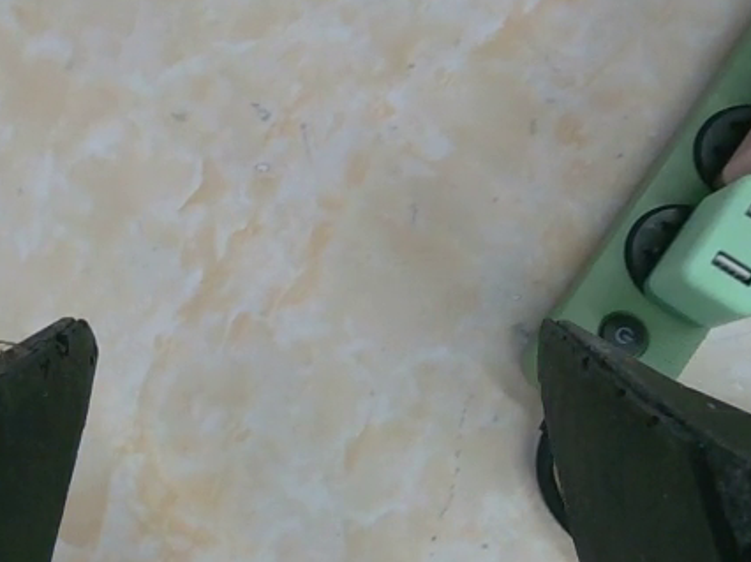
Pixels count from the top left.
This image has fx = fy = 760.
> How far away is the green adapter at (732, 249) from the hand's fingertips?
14.3 cm.
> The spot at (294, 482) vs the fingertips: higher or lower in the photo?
Lower.
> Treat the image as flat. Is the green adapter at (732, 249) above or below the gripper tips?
Above.
